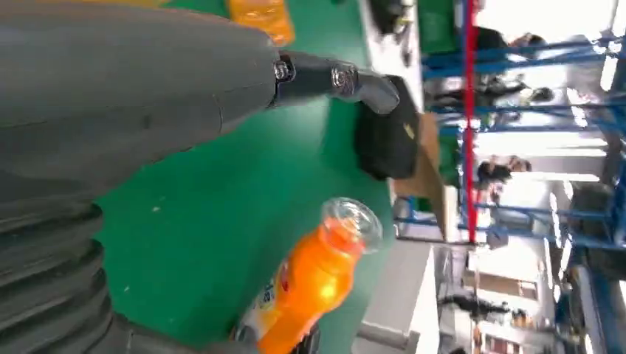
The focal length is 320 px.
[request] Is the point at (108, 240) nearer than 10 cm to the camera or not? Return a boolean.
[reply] false
